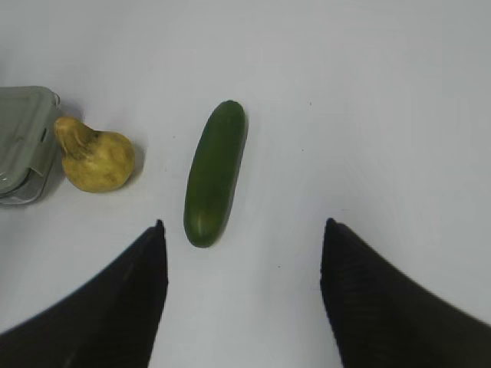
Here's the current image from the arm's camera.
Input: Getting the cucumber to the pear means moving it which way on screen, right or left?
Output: left
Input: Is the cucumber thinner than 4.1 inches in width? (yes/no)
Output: yes
